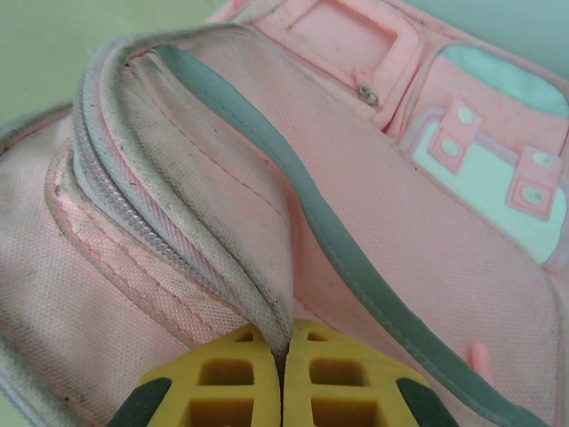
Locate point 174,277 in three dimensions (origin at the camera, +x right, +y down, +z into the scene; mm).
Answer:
(-27, 16, 85)

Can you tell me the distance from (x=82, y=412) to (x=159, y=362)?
2.0cm

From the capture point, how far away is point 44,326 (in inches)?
3.23

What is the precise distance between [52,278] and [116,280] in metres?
0.01

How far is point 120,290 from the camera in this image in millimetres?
88

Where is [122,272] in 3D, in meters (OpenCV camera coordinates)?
(-0.042, 0.015, 0.088)

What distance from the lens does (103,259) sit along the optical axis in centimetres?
8.8

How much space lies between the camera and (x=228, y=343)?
3.04 inches

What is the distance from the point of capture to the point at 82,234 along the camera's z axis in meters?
0.09

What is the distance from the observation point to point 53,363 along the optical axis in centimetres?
8.1

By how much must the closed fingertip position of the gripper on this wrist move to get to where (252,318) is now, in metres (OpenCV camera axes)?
(-0.009, -0.012, -0.014)

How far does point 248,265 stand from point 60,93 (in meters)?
0.37

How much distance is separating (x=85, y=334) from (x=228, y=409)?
0.152 feet

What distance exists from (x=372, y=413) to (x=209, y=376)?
0.03m

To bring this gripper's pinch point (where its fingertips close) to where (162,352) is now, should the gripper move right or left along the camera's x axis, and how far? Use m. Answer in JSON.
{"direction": "left", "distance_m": 0.032}

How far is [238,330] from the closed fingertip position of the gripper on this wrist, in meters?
0.02

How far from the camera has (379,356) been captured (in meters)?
0.07

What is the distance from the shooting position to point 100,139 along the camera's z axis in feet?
0.26

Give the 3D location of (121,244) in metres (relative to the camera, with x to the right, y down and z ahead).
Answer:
(-0.041, 0.008, 0.086)

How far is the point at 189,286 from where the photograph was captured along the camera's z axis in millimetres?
84
